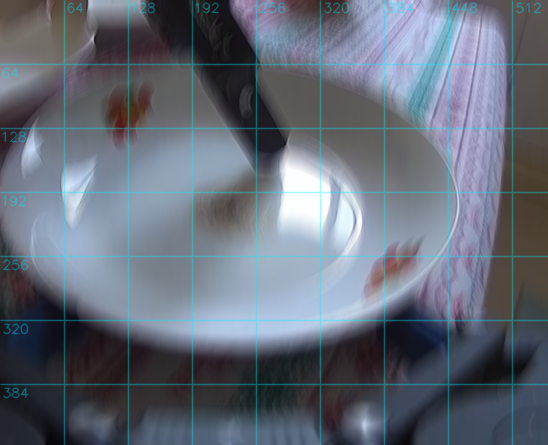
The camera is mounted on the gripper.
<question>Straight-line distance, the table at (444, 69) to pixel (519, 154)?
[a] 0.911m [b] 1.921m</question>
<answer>a</answer>
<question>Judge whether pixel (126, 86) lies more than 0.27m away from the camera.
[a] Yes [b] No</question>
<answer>b</answer>
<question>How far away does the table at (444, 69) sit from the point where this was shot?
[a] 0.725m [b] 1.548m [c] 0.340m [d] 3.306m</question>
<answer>c</answer>
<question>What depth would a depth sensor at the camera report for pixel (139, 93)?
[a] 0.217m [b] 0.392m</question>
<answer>a</answer>
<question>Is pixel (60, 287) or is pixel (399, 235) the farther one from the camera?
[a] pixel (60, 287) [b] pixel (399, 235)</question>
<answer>b</answer>
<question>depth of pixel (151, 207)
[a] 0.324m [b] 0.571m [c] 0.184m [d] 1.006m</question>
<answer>c</answer>
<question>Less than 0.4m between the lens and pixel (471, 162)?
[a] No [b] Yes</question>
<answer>b</answer>
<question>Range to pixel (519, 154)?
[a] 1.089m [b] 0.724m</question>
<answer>a</answer>
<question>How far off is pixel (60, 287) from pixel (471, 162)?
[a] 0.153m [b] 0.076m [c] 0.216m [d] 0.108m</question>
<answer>c</answer>
